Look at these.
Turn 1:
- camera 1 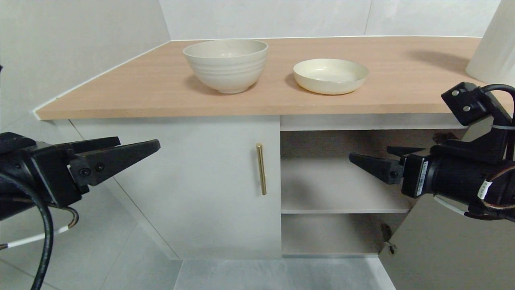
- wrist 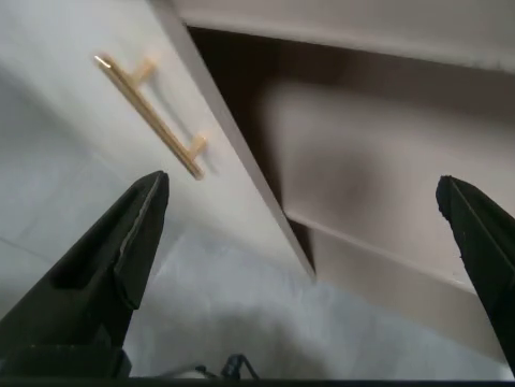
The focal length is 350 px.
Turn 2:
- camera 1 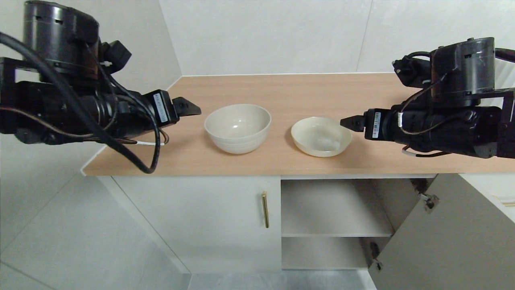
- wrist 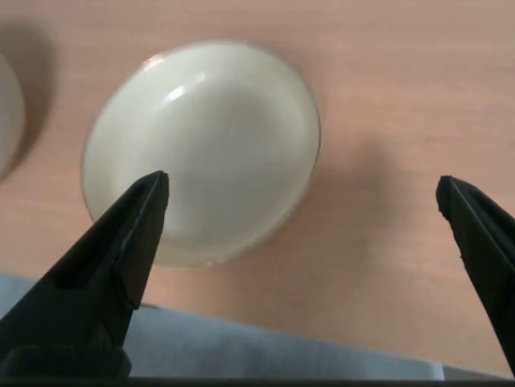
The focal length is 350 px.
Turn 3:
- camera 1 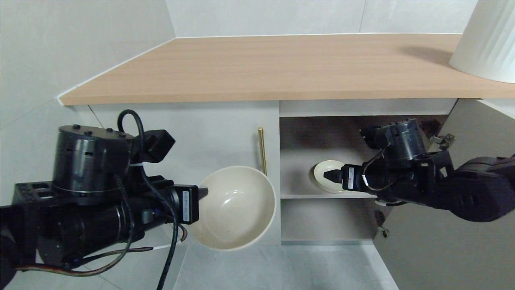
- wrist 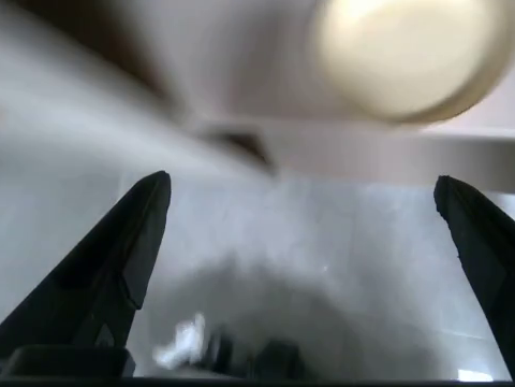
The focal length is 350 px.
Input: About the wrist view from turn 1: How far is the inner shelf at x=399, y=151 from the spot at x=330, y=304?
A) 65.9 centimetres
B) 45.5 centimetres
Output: B) 45.5 centimetres
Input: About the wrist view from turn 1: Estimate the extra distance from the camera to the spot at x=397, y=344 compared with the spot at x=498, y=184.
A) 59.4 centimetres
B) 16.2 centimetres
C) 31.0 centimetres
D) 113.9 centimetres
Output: C) 31.0 centimetres
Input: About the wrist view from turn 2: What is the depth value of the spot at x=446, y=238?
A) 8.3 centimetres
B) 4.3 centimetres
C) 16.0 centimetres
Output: C) 16.0 centimetres
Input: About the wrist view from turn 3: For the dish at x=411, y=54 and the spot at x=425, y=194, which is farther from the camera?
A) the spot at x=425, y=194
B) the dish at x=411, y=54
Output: A) the spot at x=425, y=194
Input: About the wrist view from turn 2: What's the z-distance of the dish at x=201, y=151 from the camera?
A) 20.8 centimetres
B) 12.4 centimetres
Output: A) 20.8 centimetres
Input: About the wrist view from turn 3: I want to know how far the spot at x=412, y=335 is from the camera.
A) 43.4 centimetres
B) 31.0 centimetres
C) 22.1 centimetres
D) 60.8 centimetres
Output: D) 60.8 centimetres
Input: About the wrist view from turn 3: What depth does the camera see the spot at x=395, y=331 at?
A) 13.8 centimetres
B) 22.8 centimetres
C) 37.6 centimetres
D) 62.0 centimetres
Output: D) 62.0 centimetres
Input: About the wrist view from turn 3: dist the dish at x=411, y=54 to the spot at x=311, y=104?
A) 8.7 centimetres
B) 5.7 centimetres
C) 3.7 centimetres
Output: A) 8.7 centimetres
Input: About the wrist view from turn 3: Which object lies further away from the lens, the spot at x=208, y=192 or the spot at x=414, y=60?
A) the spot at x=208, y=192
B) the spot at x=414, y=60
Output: A) the spot at x=208, y=192
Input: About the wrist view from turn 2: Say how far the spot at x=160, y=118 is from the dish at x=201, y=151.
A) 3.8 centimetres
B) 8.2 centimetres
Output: A) 3.8 centimetres
